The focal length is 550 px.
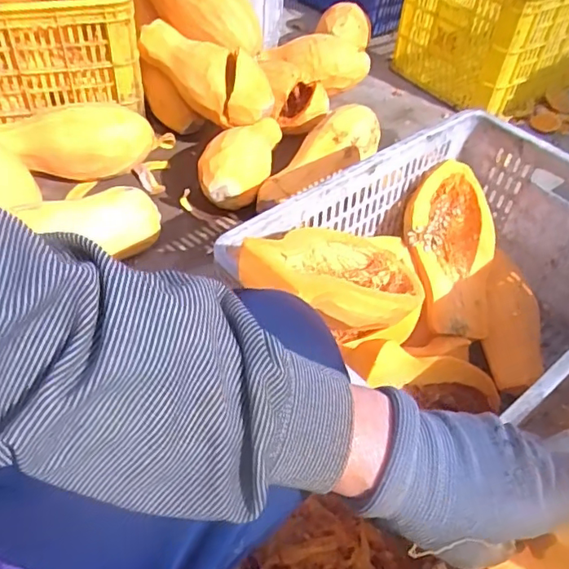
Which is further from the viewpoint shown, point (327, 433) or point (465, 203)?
point (465, 203)

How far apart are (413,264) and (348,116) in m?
0.41

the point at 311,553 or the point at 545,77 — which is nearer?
the point at 311,553

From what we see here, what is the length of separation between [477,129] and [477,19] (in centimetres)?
63.3

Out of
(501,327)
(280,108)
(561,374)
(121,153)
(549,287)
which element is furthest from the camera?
(280,108)

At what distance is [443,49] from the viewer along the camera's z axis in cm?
145.8

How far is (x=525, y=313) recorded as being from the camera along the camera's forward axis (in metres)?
0.83

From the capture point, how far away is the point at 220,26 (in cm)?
112.2

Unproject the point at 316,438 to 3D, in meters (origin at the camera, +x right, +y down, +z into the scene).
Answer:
(0.015, 0.070, 0.252)

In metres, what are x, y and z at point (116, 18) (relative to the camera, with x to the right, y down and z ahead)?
(-0.309, -0.491, 1.023)

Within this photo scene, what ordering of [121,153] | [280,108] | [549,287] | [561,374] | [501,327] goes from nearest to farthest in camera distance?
[561,374] < [501,327] < [549,287] < [121,153] < [280,108]

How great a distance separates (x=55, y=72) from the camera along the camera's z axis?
1.05 meters

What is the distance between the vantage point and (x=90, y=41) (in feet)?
3.42

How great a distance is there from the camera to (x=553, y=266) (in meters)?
0.89

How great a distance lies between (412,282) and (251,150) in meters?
0.44

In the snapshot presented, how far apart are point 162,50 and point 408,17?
807mm

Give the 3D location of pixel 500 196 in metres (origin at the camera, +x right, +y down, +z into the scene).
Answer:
(0.360, -0.147, 0.922)

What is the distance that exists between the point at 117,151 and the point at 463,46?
3.050 ft

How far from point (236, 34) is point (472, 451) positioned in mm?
1056

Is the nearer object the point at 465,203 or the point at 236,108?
the point at 465,203

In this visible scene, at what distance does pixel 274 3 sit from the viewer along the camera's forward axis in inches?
56.56

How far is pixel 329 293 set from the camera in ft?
1.83

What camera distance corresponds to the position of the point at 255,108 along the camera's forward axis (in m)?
1.08
